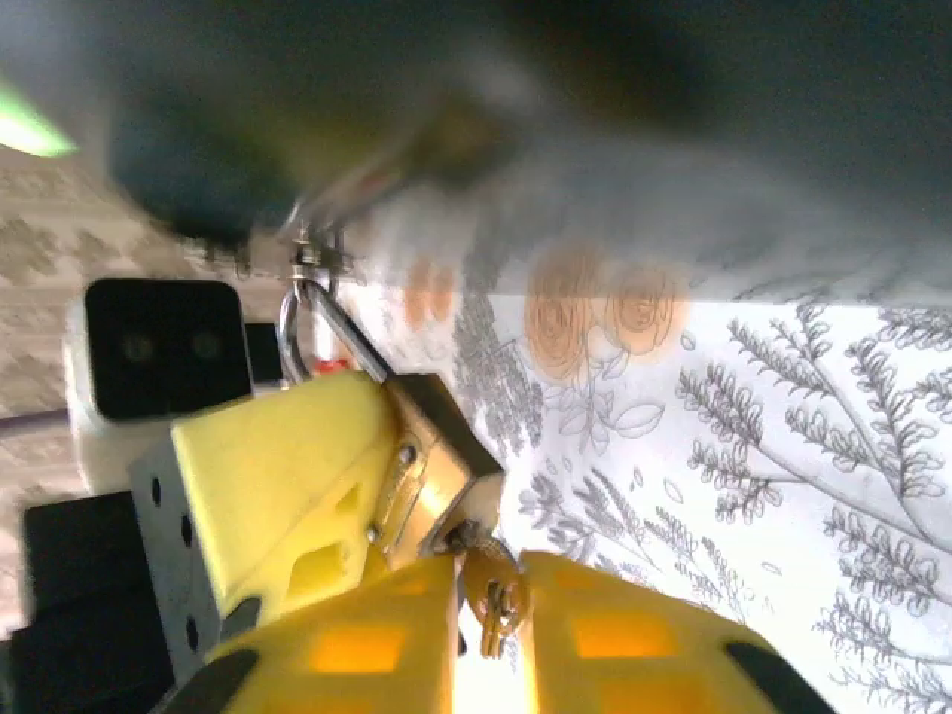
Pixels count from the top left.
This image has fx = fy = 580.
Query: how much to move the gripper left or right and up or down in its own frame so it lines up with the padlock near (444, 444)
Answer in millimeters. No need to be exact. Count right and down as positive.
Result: -7, -22
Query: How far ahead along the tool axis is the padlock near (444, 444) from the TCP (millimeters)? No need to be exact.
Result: 6
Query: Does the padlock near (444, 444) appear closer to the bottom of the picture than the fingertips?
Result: No
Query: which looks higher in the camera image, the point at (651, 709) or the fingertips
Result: The fingertips
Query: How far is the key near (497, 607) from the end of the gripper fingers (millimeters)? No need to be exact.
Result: 6
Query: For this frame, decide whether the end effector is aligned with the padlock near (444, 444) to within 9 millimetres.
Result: No
